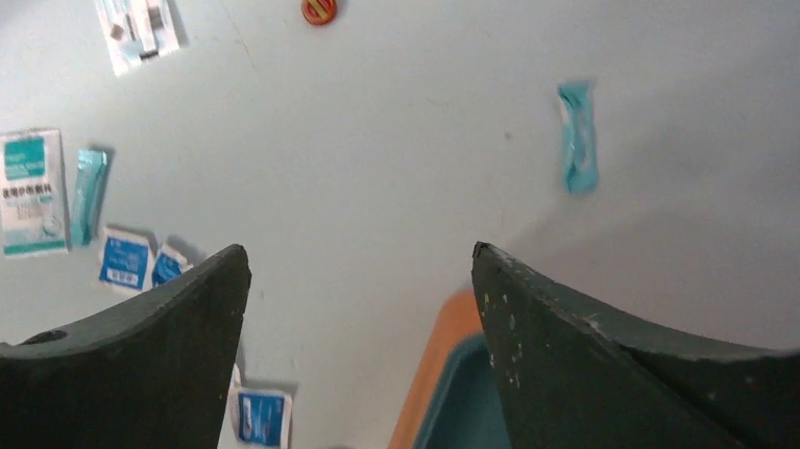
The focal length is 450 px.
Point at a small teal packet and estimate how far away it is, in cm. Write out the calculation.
Pixel: (577, 136)
Edge pixels: (574, 82), (582, 194)
Span in the image = √((582 − 574)² + (194 − 82)²) = 112 px
True span ≈ 7.8 cm
Distance = focal length × true span ÷ span in the image = 450 × 7.8 ÷ 112 = 31.3 cm
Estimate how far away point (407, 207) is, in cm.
32.3
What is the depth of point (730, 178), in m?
0.295
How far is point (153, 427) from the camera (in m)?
0.082
